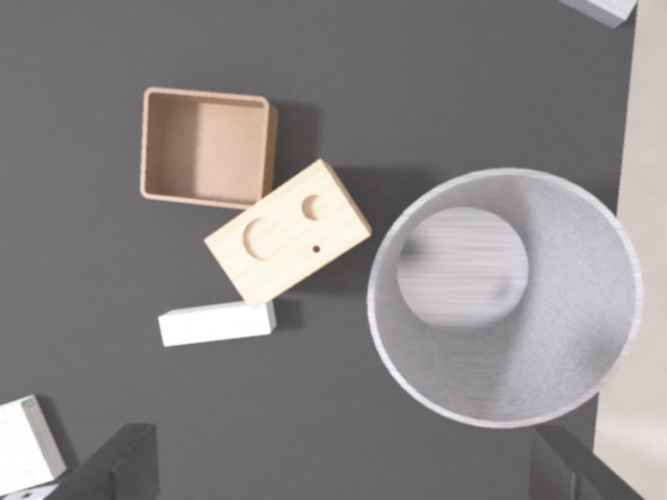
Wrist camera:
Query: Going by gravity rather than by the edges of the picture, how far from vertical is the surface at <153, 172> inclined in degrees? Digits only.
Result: 0
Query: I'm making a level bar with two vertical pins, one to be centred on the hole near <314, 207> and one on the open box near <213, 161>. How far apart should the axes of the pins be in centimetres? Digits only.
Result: 9
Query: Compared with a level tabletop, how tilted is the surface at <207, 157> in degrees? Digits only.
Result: 0
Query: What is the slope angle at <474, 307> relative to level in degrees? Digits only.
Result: 0
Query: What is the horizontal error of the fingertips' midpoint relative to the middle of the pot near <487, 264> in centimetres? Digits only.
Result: 8
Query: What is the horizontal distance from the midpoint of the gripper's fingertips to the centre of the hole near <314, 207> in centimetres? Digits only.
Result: 8
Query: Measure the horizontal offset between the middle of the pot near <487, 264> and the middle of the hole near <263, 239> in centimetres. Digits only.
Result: 14
